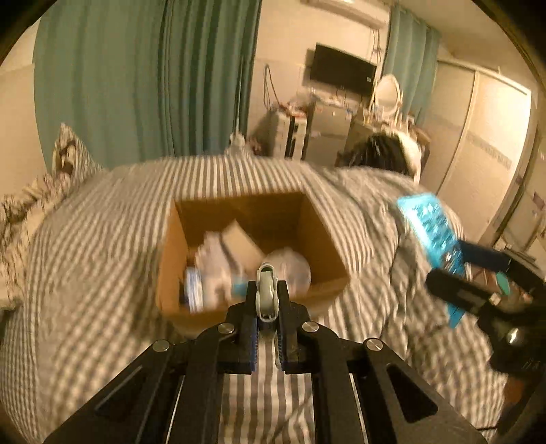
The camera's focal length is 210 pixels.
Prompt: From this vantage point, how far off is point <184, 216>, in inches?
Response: about 12.8 inches

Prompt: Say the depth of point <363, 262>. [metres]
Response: about 0.414 metres

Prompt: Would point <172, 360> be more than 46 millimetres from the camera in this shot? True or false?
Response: true

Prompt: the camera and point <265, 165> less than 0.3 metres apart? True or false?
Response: false

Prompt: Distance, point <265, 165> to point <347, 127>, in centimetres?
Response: about 157.3 centimetres

